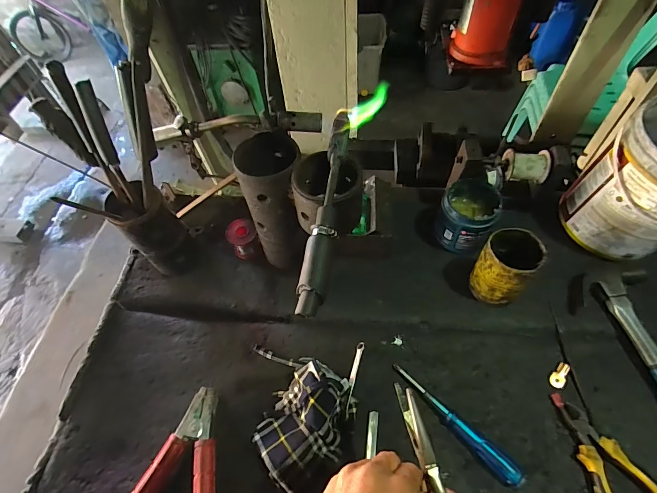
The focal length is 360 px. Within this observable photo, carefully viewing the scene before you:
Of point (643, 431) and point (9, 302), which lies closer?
point (643, 431)

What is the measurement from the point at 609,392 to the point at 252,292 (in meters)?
0.555

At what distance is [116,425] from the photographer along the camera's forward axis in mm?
531

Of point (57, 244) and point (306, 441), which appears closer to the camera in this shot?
point (306, 441)

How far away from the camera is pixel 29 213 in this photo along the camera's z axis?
2.288 metres

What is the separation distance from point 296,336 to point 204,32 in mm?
2145

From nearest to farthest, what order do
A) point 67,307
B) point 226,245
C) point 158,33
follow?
point 158,33, point 226,245, point 67,307

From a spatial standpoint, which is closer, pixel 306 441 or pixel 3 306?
pixel 306 441

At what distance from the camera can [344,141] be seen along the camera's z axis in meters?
0.446

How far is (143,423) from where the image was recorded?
53.3 centimetres

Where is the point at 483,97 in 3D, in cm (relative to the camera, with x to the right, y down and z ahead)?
(96.0, -92.3, 222.0)

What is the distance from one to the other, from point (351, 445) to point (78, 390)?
1.395 feet

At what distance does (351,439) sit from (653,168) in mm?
539

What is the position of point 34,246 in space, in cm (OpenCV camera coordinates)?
(-174.6, -0.1, 212.8)

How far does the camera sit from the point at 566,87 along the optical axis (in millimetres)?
952

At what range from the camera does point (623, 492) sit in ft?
1.428

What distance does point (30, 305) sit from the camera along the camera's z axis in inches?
76.13

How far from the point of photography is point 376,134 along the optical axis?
2.725 metres

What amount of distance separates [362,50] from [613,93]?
53.39 inches

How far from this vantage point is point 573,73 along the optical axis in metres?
0.922

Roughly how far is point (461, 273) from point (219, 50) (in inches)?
71.28

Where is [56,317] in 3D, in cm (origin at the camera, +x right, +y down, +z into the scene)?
(-119.0, 31.2, 156.4)

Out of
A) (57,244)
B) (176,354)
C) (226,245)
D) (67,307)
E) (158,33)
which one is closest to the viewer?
(158,33)
